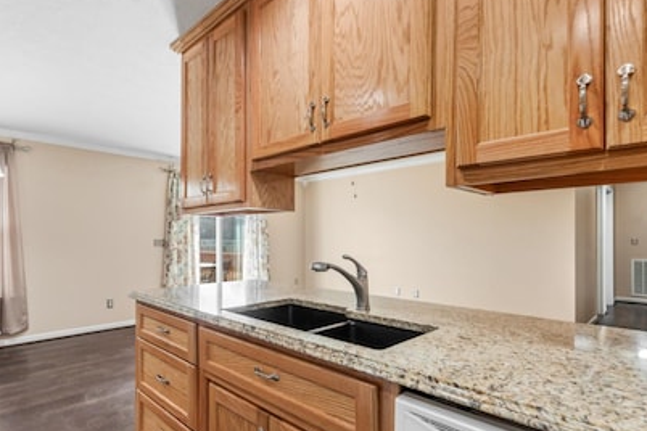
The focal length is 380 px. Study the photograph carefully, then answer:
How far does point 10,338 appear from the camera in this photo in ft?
11.6

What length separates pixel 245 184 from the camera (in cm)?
181

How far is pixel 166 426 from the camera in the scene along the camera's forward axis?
168 centimetres

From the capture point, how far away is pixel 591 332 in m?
1.42

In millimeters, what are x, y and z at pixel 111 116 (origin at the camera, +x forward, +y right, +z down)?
(3507, -2142, -991)

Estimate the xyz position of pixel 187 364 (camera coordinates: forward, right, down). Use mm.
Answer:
(1561, -620, 670)

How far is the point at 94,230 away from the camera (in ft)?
14.3

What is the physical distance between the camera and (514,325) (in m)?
1.47

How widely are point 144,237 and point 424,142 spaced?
14.6 ft

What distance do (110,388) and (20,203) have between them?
2.50 meters

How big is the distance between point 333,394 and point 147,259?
457 cm

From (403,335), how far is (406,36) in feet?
3.44

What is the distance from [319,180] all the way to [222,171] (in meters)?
5.11

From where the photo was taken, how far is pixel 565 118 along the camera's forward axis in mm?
1075

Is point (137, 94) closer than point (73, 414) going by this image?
No

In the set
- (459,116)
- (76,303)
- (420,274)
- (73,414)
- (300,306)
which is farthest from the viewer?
(420,274)

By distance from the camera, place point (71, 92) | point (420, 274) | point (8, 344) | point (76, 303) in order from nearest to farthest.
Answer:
point (71, 92)
point (8, 344)
point (76, 303)
point (420, 274)

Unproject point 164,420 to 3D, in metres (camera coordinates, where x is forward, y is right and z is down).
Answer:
(1.69, -0.80, 1.02)

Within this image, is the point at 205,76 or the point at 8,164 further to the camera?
the point at 8,164

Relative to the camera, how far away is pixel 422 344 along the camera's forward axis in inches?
45.0

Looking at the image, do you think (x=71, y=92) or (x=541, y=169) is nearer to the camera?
(x=541, y=169)

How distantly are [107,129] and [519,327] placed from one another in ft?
13.7

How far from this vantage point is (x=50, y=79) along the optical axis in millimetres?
2634
